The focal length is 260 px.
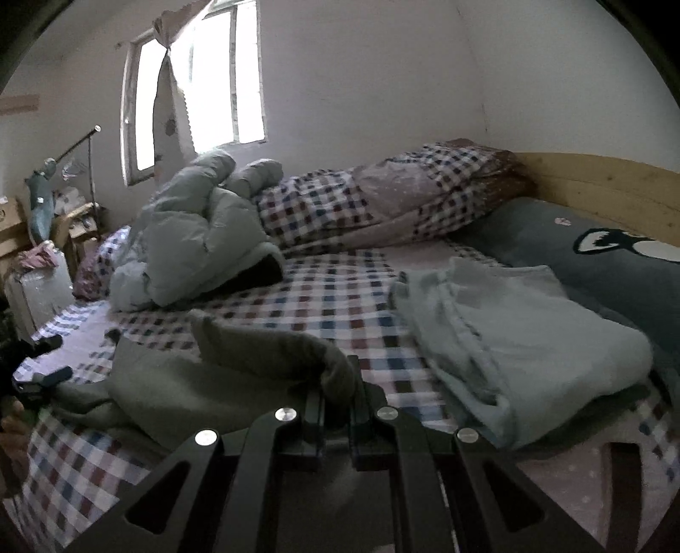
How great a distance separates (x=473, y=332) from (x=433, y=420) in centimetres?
11.1

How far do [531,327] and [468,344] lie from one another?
9.0cm

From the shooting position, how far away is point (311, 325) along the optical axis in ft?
1.498

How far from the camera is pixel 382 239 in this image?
0.807m

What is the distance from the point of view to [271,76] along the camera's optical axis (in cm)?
95.4

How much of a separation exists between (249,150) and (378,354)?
1217 millimetres

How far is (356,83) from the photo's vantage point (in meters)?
0.977

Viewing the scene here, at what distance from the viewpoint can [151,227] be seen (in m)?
0.485

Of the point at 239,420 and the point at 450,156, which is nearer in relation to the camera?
the point at 239,420

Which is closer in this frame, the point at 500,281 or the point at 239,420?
the point at 239,420

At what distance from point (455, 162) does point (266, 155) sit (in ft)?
2.918

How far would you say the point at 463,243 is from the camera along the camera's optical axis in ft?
2.817

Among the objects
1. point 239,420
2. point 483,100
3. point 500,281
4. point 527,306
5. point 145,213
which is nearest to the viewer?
point 239,420

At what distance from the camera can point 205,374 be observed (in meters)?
0.124

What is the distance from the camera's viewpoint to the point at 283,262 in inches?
24.86

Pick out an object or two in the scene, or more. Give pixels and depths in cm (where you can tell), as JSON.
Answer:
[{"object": "checked quilt cover", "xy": [332, 294], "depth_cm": 55.9}, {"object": "wooden-framed bed", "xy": [595, 179]}, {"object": "clothes rack", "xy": [81, 141]}, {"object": "curtained window", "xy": [204, 81]}]

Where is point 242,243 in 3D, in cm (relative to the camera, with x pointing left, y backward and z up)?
(21.1, -56.5, 11.8)

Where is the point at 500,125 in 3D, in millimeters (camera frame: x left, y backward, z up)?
(-844, -923, 865)
